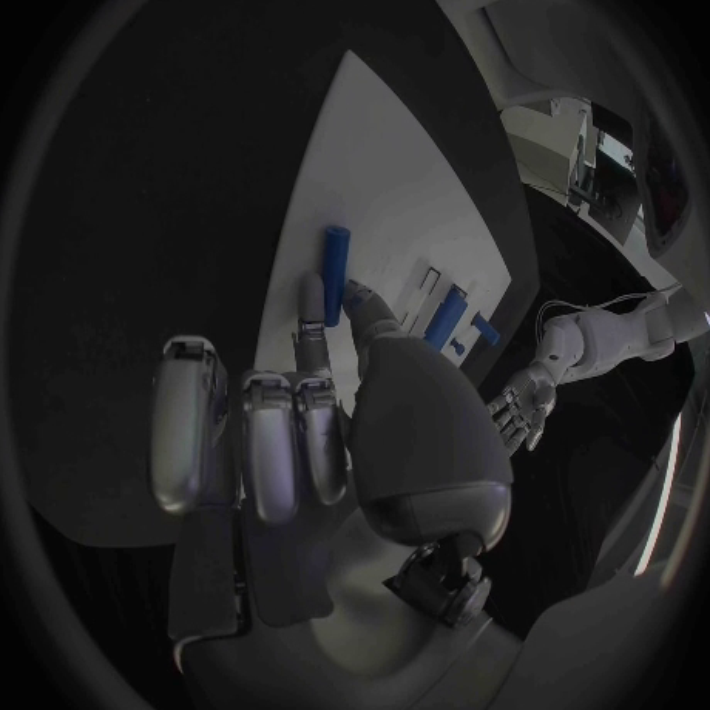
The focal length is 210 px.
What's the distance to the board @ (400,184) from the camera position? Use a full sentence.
The board @ (400,184) has a depth from the camera of 0.120 m.
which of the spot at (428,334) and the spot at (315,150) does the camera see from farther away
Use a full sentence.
Seen from the camera, of the spot at (428,334) and the spot at (315,150) the further one is the spot at (428,334).
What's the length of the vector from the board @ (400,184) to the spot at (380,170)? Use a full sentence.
The vector from the board @ (400,184) to the spot at (380,170) has a length of 0.019 m.
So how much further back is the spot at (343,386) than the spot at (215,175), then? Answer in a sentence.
The depth of the spot at (343,386) minus the depth of the spot at (215,175) comes out to 0.135 m.
